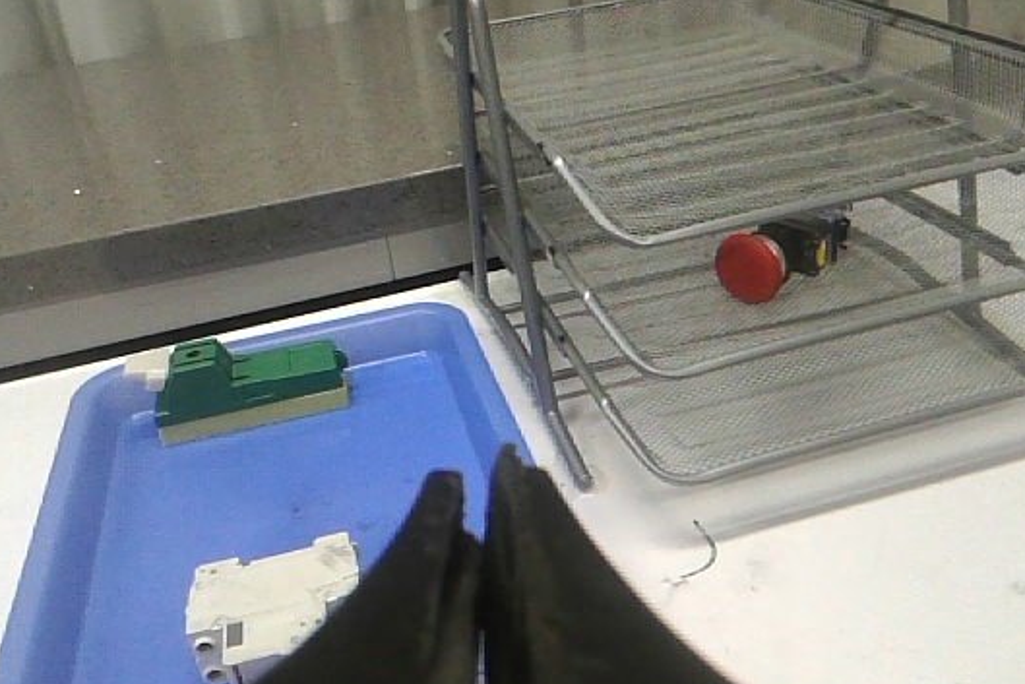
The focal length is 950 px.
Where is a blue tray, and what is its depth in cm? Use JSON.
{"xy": [95, 679], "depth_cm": 43.9}
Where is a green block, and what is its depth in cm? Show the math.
Pixel: (216, 392)
Opposite edges: (158, 397), (346, 359)
Span in the image = √((346 - 158)² + (397 - 359)²) = 192 px
Physical span ≈ 11.6 cm
Distance = focal length × physical span / span in the image = 950 × 11.6 / 192 = 57.4 cm
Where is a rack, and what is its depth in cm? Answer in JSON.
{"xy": [648, 126], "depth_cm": 56.2}
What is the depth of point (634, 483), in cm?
52.2
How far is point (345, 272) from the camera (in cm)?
73.8
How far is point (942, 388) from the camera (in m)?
0.545
